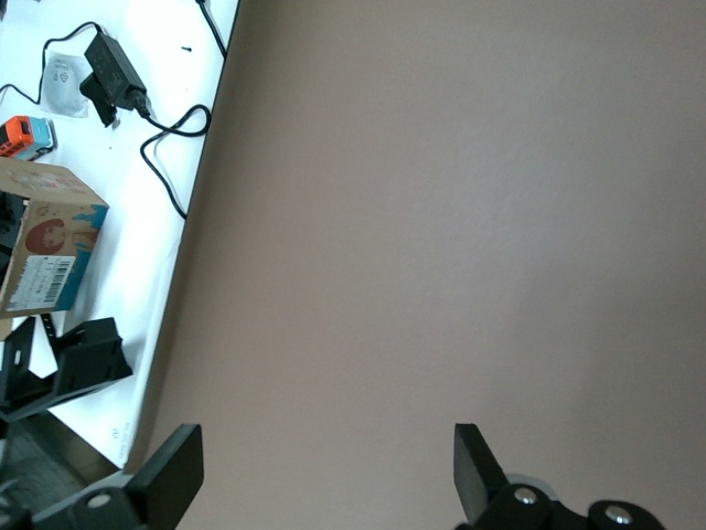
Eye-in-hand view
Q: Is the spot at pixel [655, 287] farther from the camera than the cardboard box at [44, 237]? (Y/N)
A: N
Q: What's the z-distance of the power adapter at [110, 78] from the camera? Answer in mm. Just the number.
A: 602
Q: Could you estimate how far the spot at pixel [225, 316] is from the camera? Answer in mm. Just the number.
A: 577
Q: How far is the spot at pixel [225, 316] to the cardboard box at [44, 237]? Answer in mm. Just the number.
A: 297
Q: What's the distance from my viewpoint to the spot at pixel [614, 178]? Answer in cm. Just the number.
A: 38.0
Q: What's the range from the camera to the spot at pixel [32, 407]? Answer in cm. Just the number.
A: 59.5
